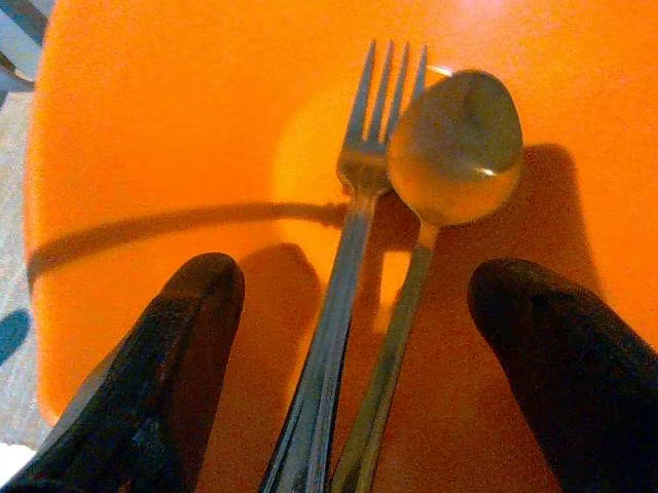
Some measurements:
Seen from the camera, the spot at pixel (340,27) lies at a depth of 6 inches.
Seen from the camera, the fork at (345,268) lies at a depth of 4 inches.
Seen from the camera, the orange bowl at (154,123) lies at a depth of 5 inches.
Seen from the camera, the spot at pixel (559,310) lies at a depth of 3 inches.
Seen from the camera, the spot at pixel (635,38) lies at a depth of 5 inches.
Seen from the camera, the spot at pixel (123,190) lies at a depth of 5 inches.
